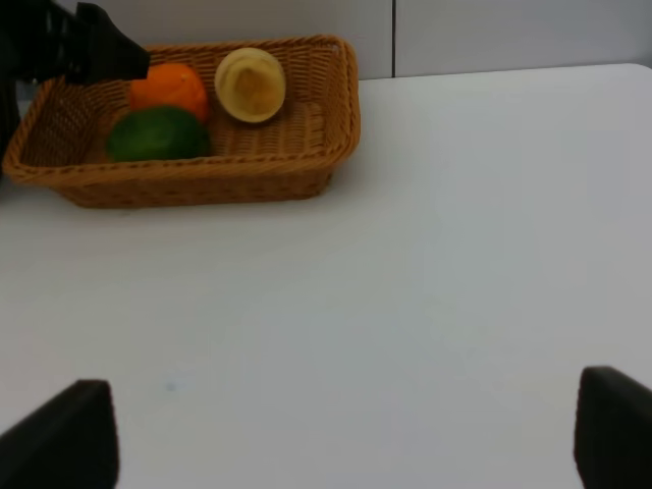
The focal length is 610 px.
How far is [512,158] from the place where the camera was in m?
0.56

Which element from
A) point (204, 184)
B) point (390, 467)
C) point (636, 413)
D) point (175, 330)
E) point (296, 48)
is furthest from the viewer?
point (296, 48)

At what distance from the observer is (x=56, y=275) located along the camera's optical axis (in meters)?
0.50

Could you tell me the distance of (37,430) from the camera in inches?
3.73

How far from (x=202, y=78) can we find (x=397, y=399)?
0.38 meters

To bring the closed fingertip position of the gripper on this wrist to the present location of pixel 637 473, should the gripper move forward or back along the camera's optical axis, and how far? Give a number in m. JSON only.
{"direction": "back", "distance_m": 0.021}

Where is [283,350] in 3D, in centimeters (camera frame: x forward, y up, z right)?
(42.8, -7.1, -2.8)

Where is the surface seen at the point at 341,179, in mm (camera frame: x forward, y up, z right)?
(555, 63, 16)

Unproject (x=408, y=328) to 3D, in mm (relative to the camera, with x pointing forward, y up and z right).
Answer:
(434, -56, 60)

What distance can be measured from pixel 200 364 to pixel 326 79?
31.7 centimetres

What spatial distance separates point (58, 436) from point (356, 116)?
1.444ft

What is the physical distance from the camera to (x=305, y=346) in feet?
1.41

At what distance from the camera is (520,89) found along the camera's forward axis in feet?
2.09

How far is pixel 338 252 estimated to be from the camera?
49.3 cm

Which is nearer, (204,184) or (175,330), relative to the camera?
(175,330)

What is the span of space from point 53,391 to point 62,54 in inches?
9.23

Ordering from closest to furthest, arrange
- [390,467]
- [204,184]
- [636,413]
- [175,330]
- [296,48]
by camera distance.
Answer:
[636,413], [390,467], [175,330], [204,184], [296,48]

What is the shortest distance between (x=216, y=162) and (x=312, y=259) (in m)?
0.11

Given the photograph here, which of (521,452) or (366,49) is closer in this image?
(521,452)

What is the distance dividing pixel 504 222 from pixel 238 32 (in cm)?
32.5

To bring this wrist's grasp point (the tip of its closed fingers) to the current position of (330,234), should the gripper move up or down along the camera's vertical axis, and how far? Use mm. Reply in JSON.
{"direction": "up", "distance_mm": 42}

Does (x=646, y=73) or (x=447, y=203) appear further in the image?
(x=646, y=73)

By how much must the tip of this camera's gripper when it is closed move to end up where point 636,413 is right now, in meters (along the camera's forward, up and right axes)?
(-0.022, 0.005, 0.045)

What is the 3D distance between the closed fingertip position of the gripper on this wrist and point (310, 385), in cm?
29.4

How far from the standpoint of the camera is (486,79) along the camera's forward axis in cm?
65.2

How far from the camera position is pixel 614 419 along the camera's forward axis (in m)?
0.10

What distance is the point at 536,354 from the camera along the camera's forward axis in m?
0.41
